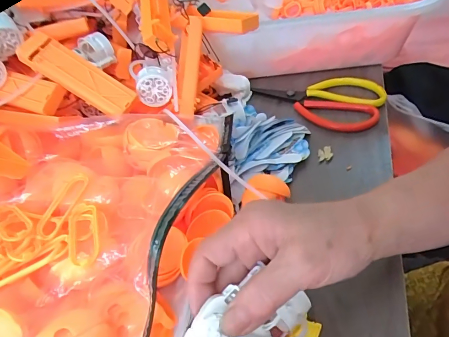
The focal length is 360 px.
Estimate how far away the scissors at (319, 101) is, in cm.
41.5
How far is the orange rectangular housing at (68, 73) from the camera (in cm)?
33.1
